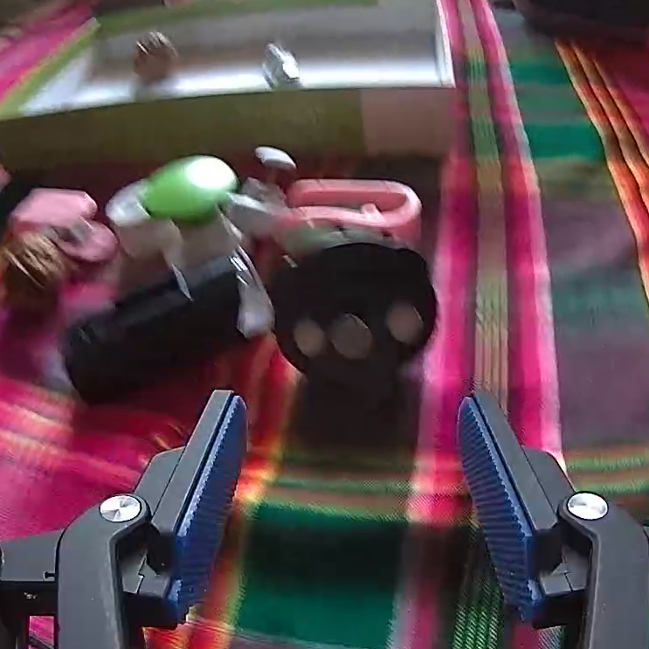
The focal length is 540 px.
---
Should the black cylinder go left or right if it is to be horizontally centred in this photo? right
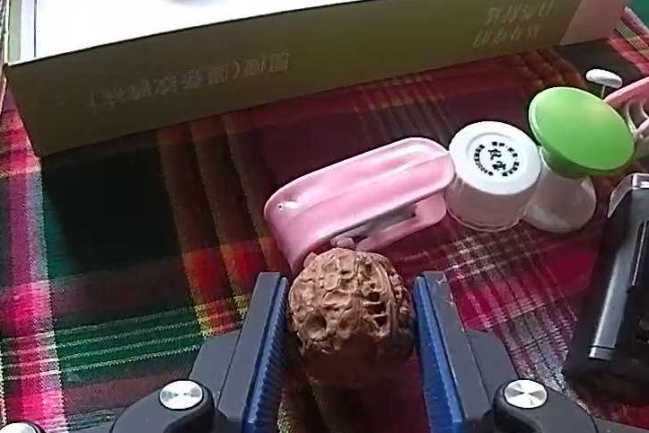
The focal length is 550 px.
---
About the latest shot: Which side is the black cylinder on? right
